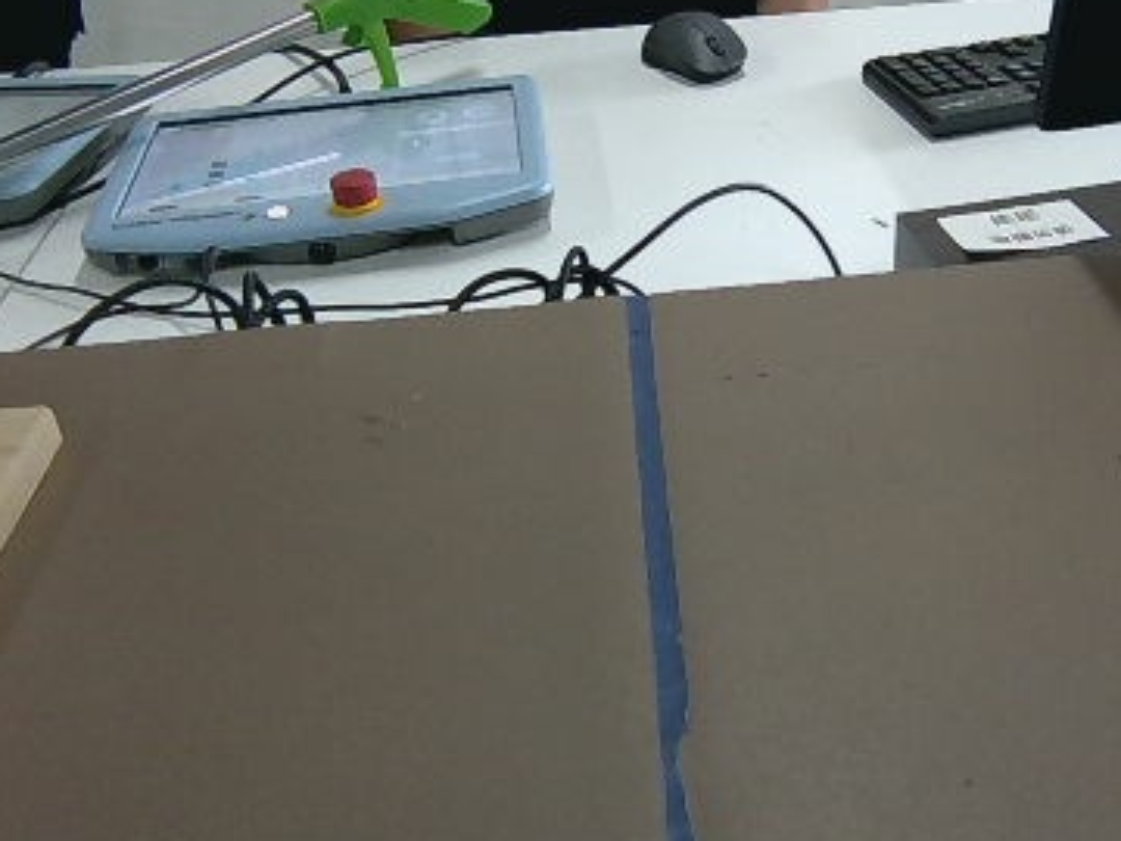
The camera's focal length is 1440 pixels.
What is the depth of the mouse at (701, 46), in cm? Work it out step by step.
Actual span ≈ 8.6 cm
Endpoints: (643, 46), (742, 46)
Span in the image = 742 − 643 = 99 px
Distance = focal length × actual span / span in the image = 1440 × 8.6 / 99 = 125.1 cm
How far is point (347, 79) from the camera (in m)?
1.163
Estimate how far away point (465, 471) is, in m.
0.544
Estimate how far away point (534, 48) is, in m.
1.260
